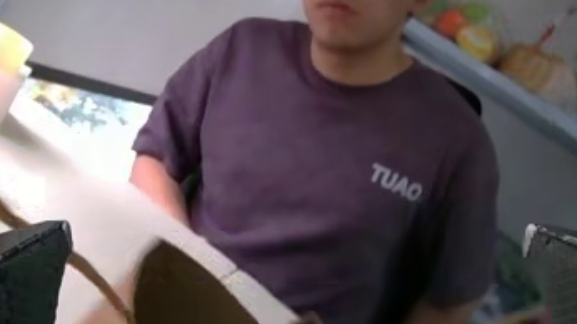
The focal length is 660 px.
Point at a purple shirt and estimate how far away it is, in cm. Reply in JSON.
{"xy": [322, 171], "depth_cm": 94.0}
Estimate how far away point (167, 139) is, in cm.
103.9
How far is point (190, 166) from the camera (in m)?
1.045
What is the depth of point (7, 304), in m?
0.078
